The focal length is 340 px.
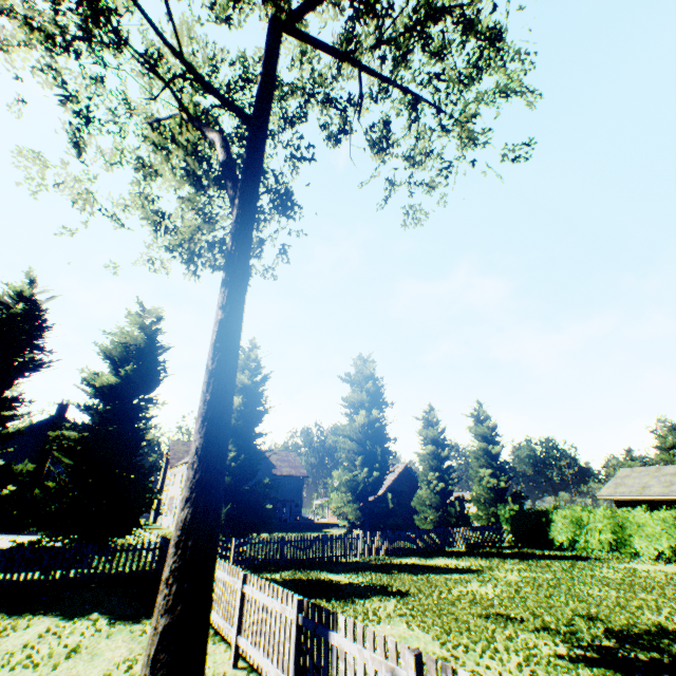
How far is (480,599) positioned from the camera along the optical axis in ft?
36.2

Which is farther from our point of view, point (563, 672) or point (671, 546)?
point (671, 546)

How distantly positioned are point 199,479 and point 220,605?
4556 millimetres

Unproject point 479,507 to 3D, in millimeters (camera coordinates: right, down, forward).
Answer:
(12463, 14984, 29875)

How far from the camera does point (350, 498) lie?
24.0m

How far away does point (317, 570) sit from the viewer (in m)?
15.3

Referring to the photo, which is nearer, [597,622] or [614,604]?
[597,622]

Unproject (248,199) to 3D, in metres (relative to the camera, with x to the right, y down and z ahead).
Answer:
(-1.99, -3.10, 7.54)

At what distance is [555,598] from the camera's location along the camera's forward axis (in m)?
11.1

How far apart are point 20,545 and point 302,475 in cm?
4624

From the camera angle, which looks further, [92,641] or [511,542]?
[511,542]

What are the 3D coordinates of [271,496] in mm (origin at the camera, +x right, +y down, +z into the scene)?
(-3647, 8782, 18672)

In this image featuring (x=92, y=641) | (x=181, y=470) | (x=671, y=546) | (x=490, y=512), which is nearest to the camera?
(x=92, y=641)

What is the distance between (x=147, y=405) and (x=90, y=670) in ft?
41.4

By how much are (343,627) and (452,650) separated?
16.3ft

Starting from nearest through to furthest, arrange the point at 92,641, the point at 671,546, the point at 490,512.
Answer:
the point at 92,641 < the point at 671,546 < the point at 490,512

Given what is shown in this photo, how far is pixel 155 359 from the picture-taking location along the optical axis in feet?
56.5

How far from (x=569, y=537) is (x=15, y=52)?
38.6 metres

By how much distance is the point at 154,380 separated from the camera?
1641 centimetres

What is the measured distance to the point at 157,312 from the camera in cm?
1800

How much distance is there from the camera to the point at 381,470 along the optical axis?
23.3 m

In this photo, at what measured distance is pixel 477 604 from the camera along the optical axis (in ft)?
33.9

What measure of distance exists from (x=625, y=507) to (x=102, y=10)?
37718mm
